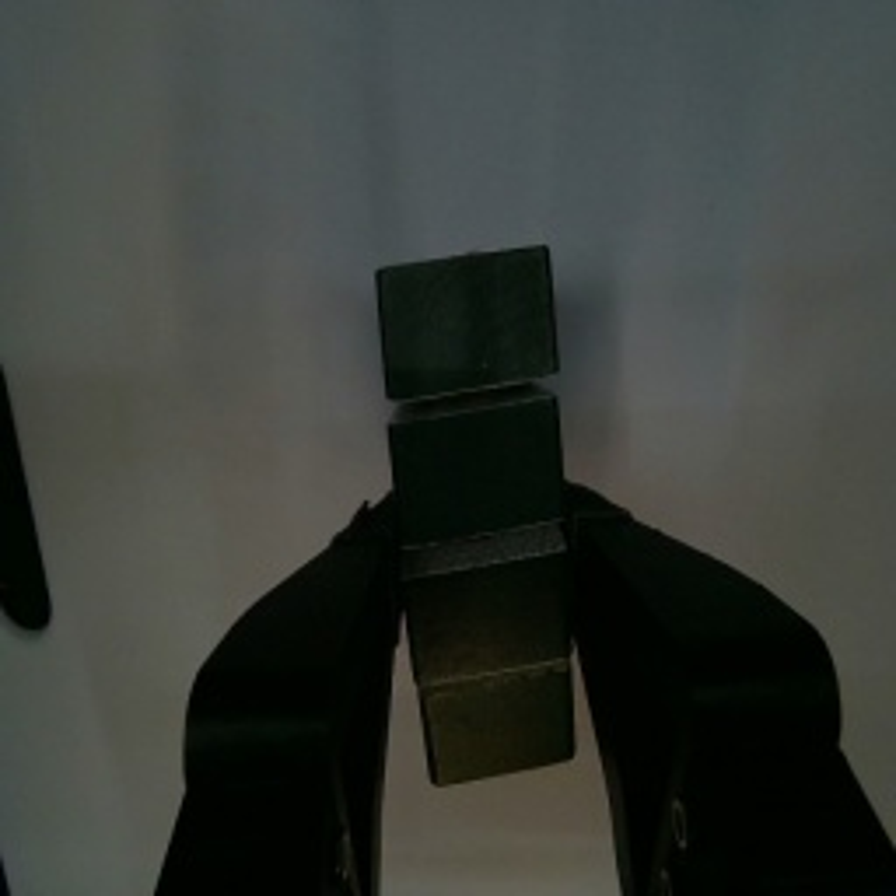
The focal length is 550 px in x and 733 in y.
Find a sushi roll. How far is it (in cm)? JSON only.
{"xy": [474, 334], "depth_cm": 9.6}
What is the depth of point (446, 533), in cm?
9.9
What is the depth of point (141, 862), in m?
0.194
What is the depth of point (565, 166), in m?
0.140
